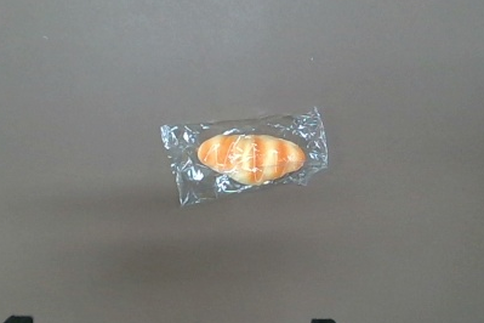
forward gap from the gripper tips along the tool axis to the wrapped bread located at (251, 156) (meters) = 0.431
